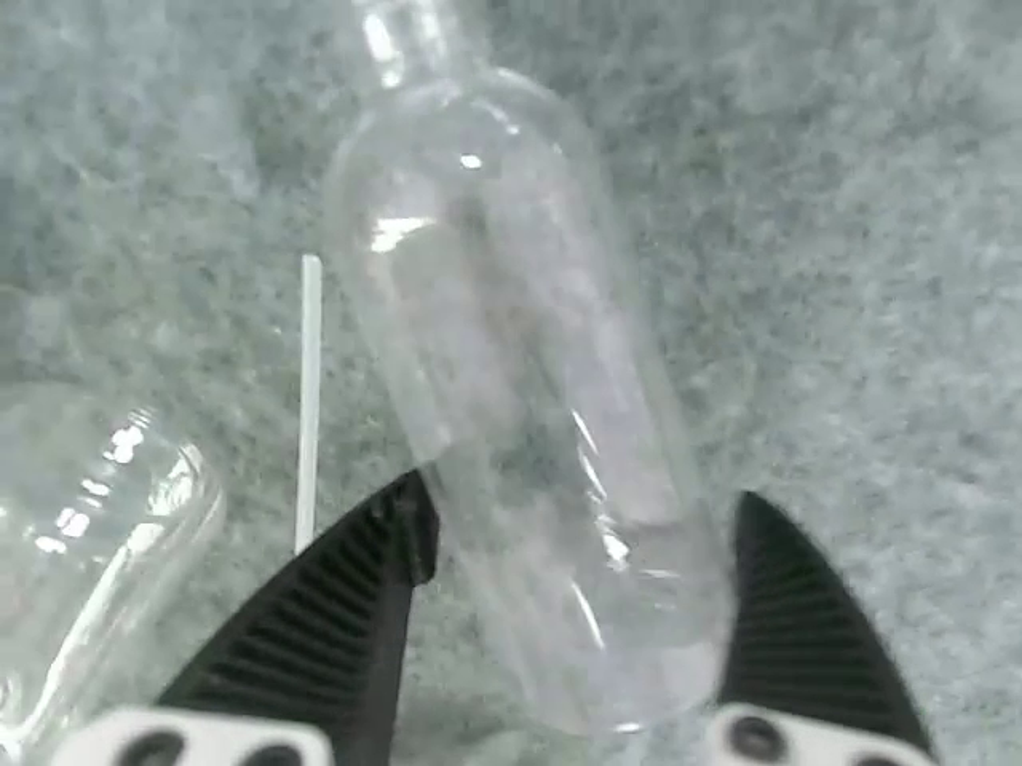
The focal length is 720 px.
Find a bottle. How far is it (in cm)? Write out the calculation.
Position in the image: (513, 366)
Edges: (394, 398), (639, 317)
Size in pixels = sqrt((639 - 394)**2 + (398 - 317)**2) = 258 px
True size ~ 4.9 cm
Distance from the camera = focal length * true size / size in pixels = 720 * 4.9 / 258 = 13.7 cm
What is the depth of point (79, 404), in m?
0.14
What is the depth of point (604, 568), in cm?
13.4
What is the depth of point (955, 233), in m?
0.13
